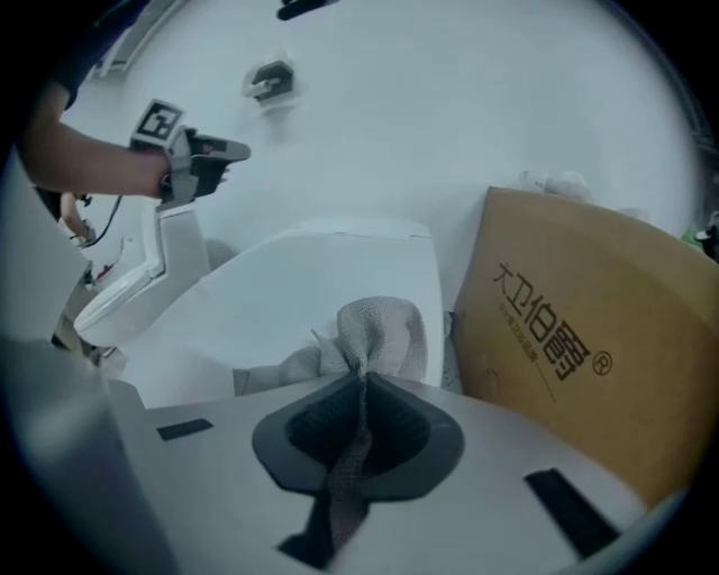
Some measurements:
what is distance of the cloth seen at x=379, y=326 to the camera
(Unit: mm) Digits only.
120

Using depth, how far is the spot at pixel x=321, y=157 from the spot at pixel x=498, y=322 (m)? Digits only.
0.821

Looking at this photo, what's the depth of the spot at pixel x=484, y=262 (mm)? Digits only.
519

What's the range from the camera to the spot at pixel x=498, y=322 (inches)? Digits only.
15.8

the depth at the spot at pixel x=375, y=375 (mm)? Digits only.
96

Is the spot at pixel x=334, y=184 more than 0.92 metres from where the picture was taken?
No.

